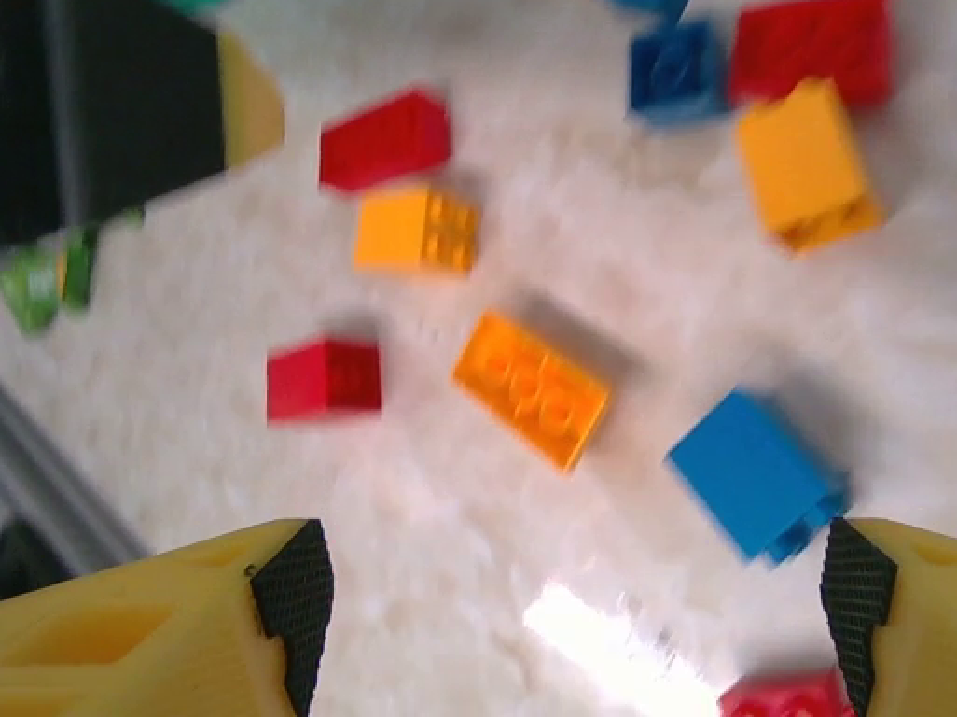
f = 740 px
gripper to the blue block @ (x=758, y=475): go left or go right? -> Right.
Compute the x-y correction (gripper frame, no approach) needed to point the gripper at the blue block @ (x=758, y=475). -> 0.051 meters right, then 0.066 meters down.
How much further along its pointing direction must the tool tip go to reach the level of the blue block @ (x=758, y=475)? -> 0.092 meters.
